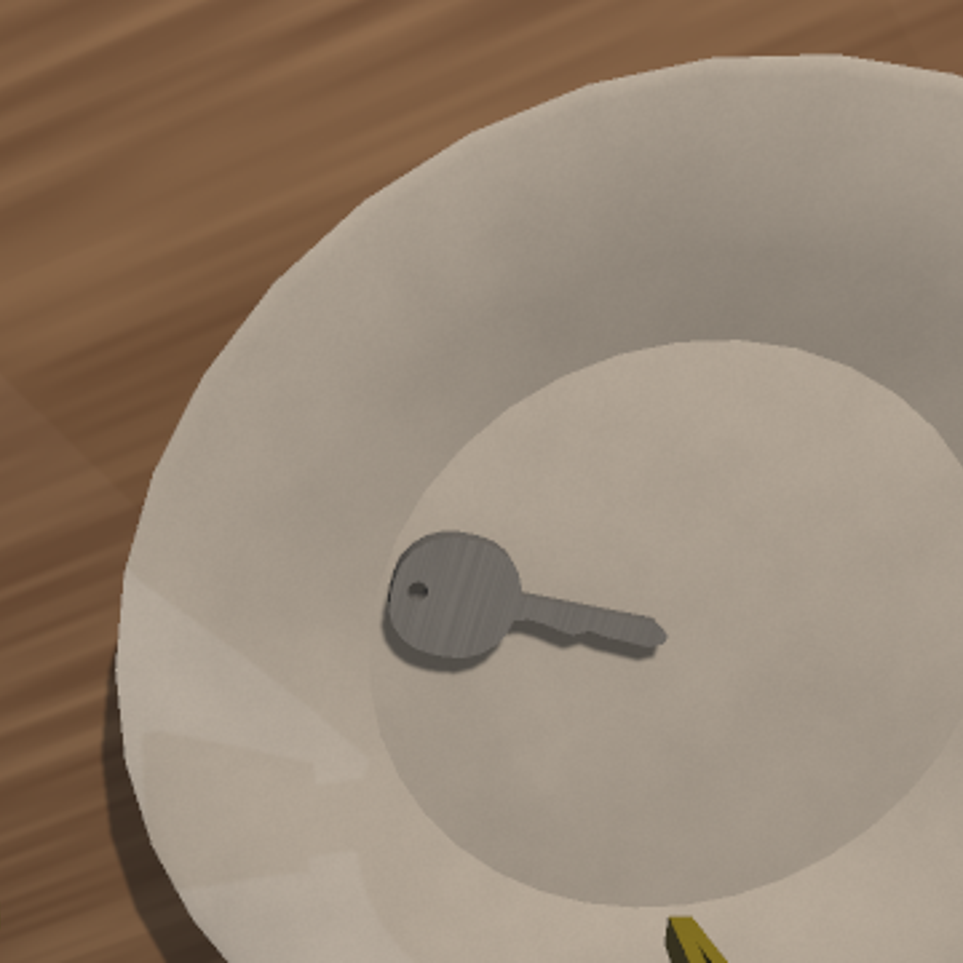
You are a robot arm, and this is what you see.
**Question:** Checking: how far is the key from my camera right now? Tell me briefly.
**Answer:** The key has a depth from the camera of 20.0cm.

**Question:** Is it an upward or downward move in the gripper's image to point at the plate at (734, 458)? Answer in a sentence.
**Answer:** To face the plate head-on, the arm should shift in its camera frame up.

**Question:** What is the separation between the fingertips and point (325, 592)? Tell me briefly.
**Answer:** Measured at the fingertips, my distance to point (325, 592) is 7.1cm.

